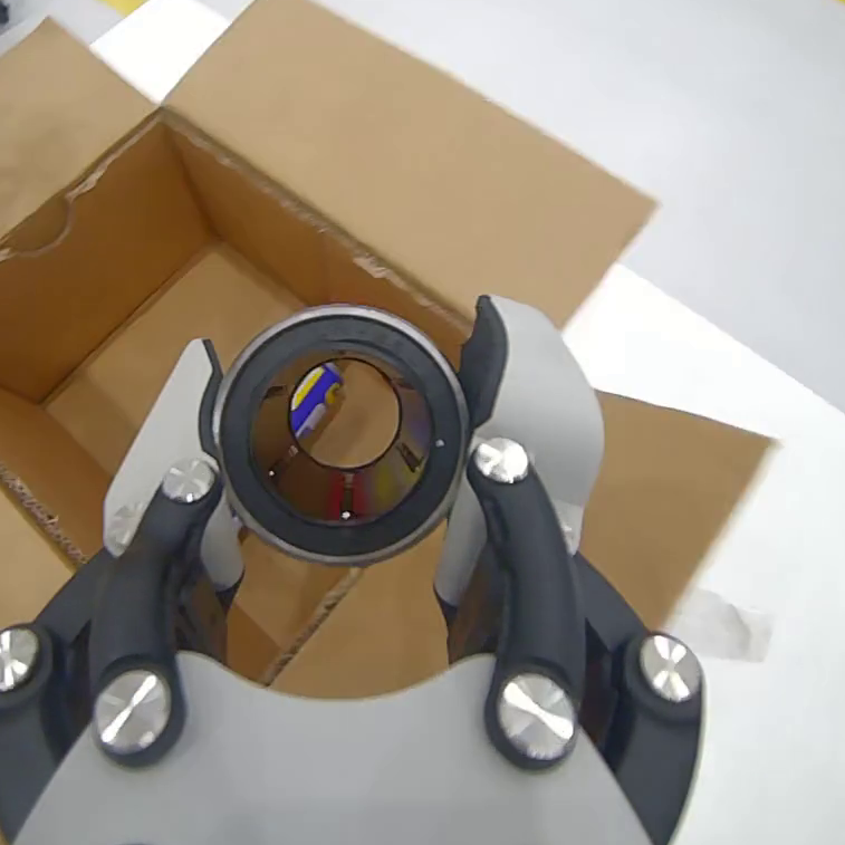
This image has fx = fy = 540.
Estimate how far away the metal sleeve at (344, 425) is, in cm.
10.1
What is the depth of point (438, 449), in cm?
10.0
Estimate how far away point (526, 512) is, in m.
0.078
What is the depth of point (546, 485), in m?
0.091
